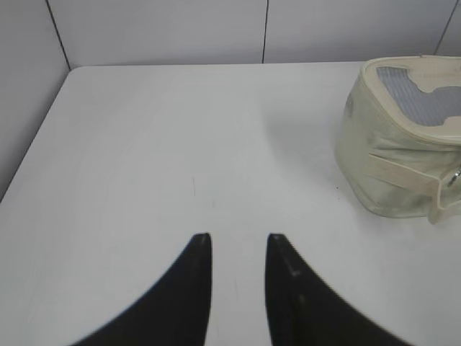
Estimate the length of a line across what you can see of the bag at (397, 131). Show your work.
Physical size ~ 19.5 cm
Opposite edges: (397, 58), (397, 217)
Size in the image = 217 - 58 = 159 px
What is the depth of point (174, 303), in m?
0.077
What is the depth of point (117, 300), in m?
0.361
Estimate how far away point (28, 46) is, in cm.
58.4
